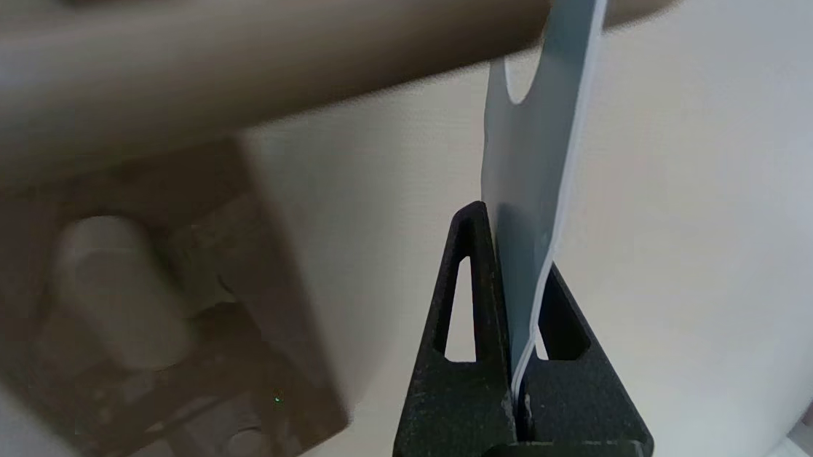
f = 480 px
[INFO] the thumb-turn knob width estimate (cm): 2.3
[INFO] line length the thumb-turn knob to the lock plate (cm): 2.4
